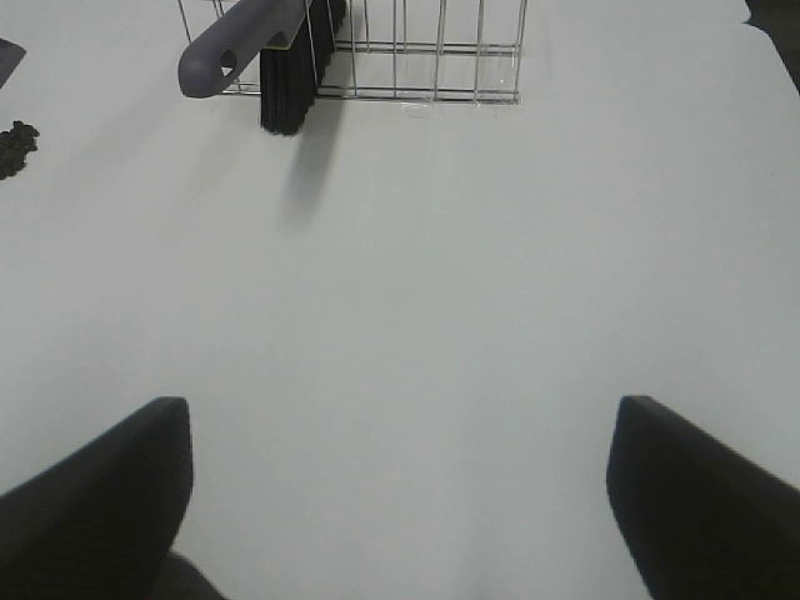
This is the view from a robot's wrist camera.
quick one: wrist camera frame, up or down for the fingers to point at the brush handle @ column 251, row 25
Nudge it up.
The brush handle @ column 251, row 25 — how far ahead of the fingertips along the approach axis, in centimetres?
Roughly 35.3 cm.
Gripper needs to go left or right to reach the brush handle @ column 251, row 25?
From what I can see, left.
